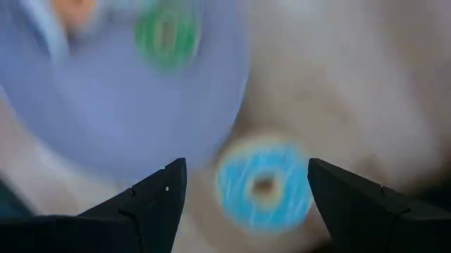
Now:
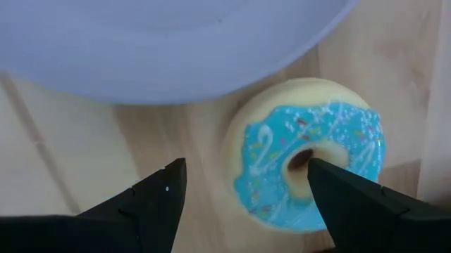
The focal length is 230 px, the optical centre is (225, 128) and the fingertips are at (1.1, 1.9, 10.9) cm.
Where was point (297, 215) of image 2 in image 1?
[266, 219]
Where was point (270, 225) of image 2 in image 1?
[253, 228]
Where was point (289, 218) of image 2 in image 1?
[262, 220]
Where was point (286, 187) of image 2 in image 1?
[251, 202]
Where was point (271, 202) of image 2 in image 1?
[245, 213]
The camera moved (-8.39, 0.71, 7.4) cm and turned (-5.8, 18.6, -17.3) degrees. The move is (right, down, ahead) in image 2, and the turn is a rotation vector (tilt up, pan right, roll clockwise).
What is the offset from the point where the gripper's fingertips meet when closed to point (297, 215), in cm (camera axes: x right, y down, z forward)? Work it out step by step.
Match in image 1: (266, 219)
Lens distortion: small
Corrected for the turn = (266, 219) rotated by (5.8, -18.6, 17.3) degrees = (167, 191)
Disparity in x = 167 - 297 = -130 px
Pixels from centre = 167 - 225 = -58 px
Depth = (focal length × move right - pixels from centre × move ahead) / disparity = (230 × (-8.39) - (-58) × 7.4) / (-130) = (-1929.7 - (-429.2)) / (-130) = -1500.5 / (-130) = 11.5 cm
Right of the camera = (x - centre x) × depth / focal length = (297 - 225) × 11.5 / 230 = 3.6 cm
Down from the camera = (y - centre y) × depth / focal length = (215 - 128) × 11.5 / 230 = 4.3 cm
From the fingertips = (right, down, depth) - fingertips = (3.6, 4.3, 11.5) - (1.1, 1.9, 10.9) = (2.5, 2.4, 0.6) cm
Would the fingertips close on that exact spot? no
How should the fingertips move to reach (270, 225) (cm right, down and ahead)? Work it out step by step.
Match in image 1: (253, 228)
Lens distortion: small
Corrected for the turn = (253, 228) rotated by (5.8, -18.6, 17.3) degrees = (151, 197)
Disparity in x = 151 - 270 = -119 px
Pixels from centre = 151 - 225 = -74 px
Depth = (focal length × move right - pixels from centre × move ahead) / disparity = (230 × (-8.39) - (-74) × 7.4) / (-119) = (-1929.7 - (-547.6)) / (-119) = -1382.1 / (-119) = 11.6 cm
Right of the camera = (x - centre x) × depth / focal length = (270 - 225) × 11.6 / 230 = 2.3 cm
Down from the camera = (y - centre y) × depth / focal length = (225 - 128) × 11.6 / 230 = 4.9 cm
From the fingertips = (right, down, depth) - fingertips = (2.3, 4.9, 11.6) - (1.1, 1.9, 10.9) = (1.2, 3.0, 0.7) cm
Would the fingertips close on that exact spot? no
